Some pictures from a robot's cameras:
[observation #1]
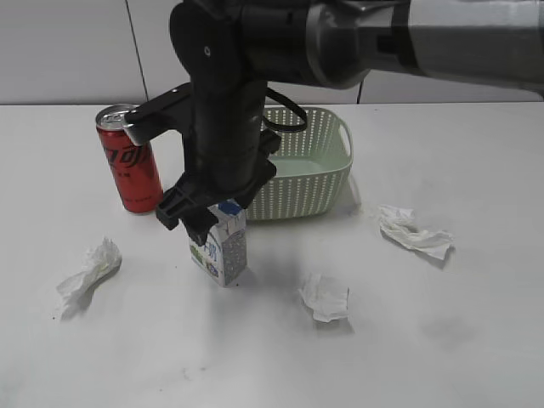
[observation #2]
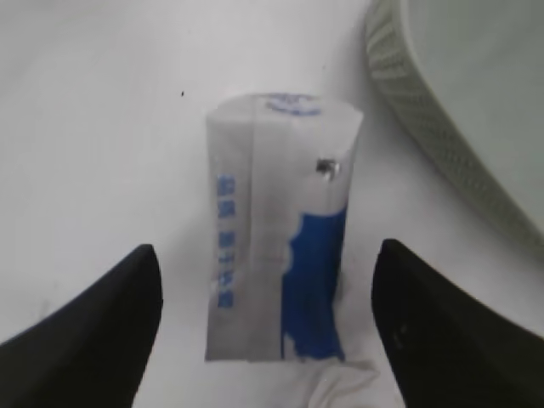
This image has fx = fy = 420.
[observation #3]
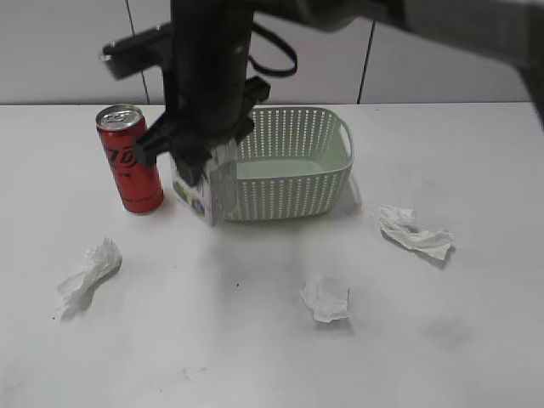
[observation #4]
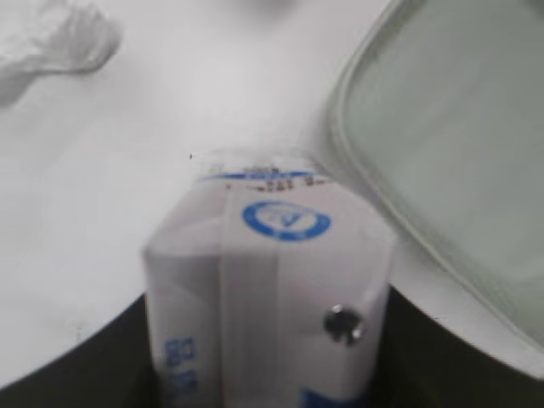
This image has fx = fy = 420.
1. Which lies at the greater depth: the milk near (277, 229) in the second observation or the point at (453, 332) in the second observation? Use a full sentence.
Comparing the point at (453, 332) in the second observation and the milk near (277, 229) in the second observation, the more distant object is the milk near (277, 229) in the second observation.
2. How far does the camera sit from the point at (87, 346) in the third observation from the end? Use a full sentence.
The point at (87, 346) in the third observation from the end is at a depth of 7.5cm.
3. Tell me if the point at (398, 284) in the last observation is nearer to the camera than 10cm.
No
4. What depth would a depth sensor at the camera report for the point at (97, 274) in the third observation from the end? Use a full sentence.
From where the picture was taken, the point at (97, 274) in the third observation from the end is about 21.0cm away.
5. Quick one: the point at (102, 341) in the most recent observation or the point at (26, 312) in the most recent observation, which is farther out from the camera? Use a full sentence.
Between the point at (26, 312) in the most recent observation and the point at (102, 341) in the most recent observation, the more distant from the lens is the point at (26, 312) in the most recent observation.
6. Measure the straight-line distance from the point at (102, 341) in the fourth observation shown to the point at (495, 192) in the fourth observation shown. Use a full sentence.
As the crow flies, the point at (102, 341) in the fourth observation shown to the point at (495, 192) in the fourth observation shown is 24.0cm.
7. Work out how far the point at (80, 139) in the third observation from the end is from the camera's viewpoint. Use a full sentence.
The point at (80, 139) in the third observation from the end lies at roughly 19.8cm from the camera.
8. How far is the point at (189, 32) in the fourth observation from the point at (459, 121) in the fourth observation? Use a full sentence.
As the crow flies, the point at (189, 32) in the fourth observation to the point at (459, 121) in the fourth observation is 15.9cm.
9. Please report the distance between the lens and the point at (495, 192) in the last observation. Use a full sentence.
Seen from the camera, the point at (495, 192) in the last observation lies at a depth of 24.9cm.
